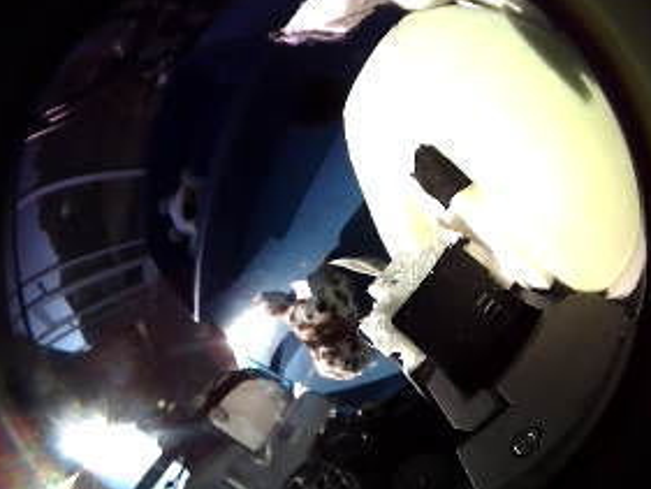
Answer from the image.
Prompt: I'd like the distance from the camera to pixel x=330, y=93.
A. 169 mm B. 111 mm C. 258 mm
Response: A

Prompt: Tell me the distance between the camera and pixel x=258, y=91.
A. 118 mm B. 194 mm
Response: A

Prompt: does the camera sit more than 80 mm from pixel x=188, y=191
A. Yes B. No
Response: A

Prompt: What is the direct line distance between pixel x=355, y=339 and pixel x=341, y=107?
A. 395 mm B. 263 mm C. 594 mm D. 891 mm
Response: B

Prompt: How distant is pixel x=258, y=91 from pixel x=320, y=281?
A. 189 mm B. 113 mm C. 40 mm D. 68 mm
Response: A

Prompt: What's the range from the camera to pixel x=341, y=107?
A. 172 mm B. 450 mm C. 730 mm D. 278 mm
Response: A

Prompt: From where this photo was taken, how far away is pixel x=355, y=339?
A. 385 mm B. 179 mm C. 83 mm
Response: B

Prompt: Does pixel x=320, y=281 lie beyond 100 mm of the camera?
A. No B. Yes
Response: B

